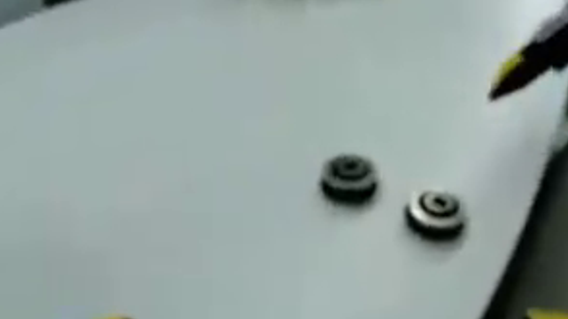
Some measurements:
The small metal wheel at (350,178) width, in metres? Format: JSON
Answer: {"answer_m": 0.040}
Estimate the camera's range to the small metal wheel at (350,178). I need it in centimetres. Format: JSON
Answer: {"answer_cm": 30.0}
